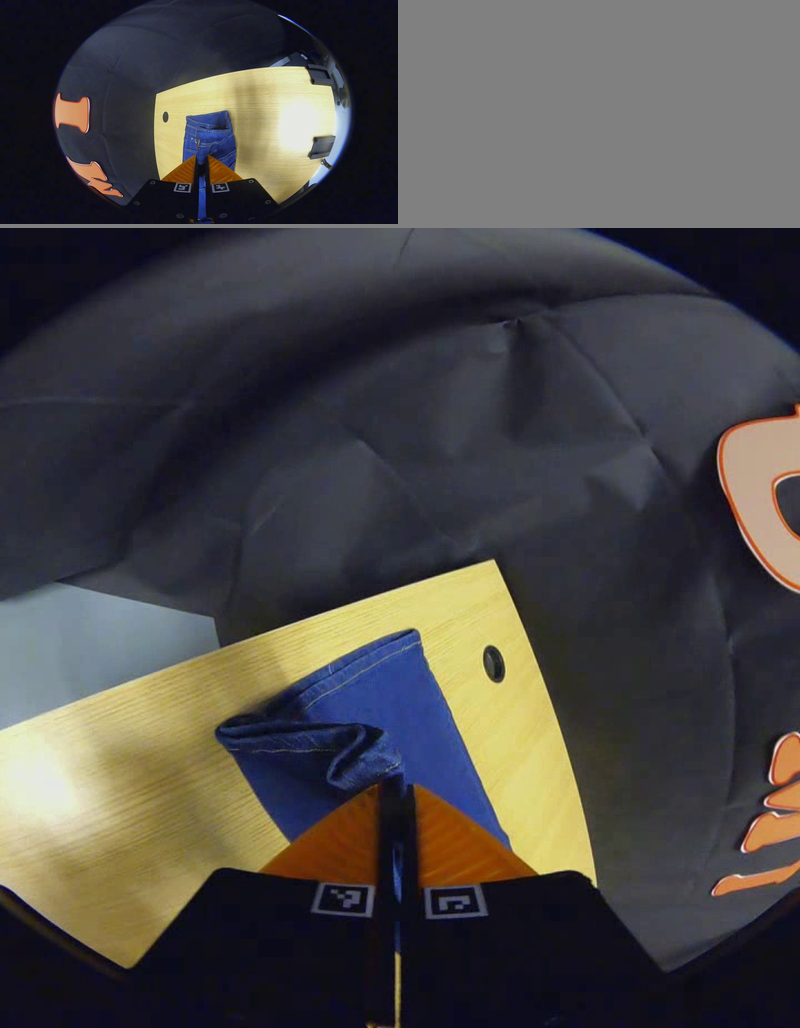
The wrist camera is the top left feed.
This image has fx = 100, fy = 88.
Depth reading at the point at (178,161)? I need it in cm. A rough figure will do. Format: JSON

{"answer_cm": 39}

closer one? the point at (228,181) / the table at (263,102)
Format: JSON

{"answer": "point at (228,181)"}

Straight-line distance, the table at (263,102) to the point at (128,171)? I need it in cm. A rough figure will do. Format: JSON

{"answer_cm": 72}

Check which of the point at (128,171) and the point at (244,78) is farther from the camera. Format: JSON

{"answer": "point at (128,171)"}

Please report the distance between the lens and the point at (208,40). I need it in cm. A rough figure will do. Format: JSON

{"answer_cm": 50}

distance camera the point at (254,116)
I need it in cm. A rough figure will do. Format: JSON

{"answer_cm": 21}

